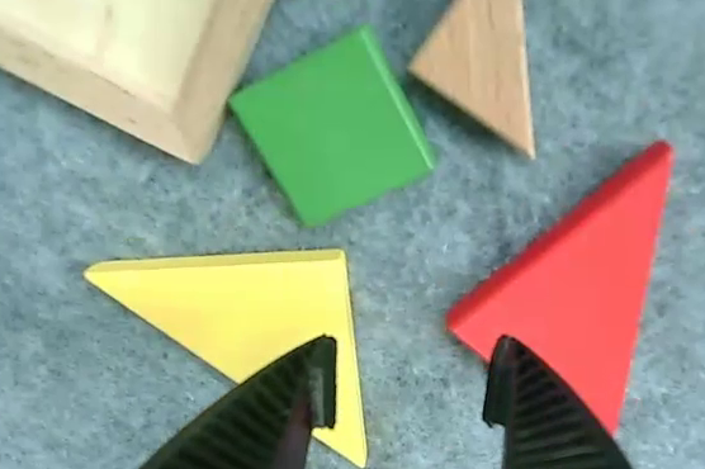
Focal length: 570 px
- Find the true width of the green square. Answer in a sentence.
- A grasp on the green square requires a jaw opening of about 1.4 inches.
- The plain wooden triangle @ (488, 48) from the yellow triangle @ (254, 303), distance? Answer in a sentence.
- Between the plain wooden triangle @ (488, 48) and the yellow triangle @ (254, 303), the distance is 3.3 inches.
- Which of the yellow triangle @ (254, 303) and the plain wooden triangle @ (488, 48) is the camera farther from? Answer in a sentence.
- Of the pair the yellow triangle @ (254, 303) and the plain wooden triangle @ (488, 48), the one farther out is the yellow triangle.
